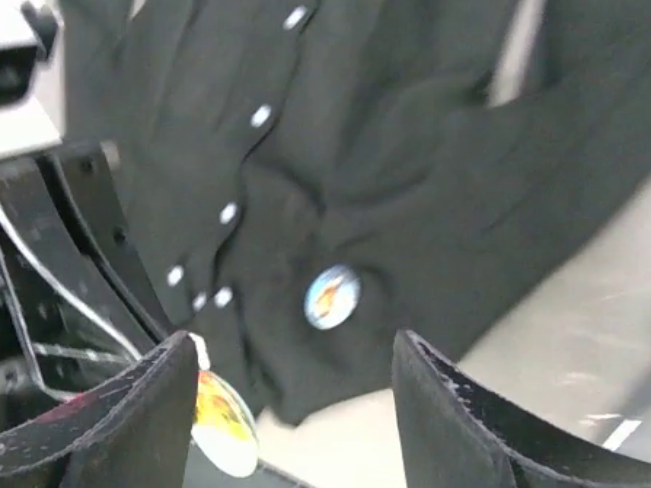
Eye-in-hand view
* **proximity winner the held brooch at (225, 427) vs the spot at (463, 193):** held brooch at (225, 427)
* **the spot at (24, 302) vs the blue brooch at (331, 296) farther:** blue brooch at (331, 296)
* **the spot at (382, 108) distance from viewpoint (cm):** 38
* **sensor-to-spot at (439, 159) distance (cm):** 34
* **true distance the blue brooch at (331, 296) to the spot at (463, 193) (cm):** 12
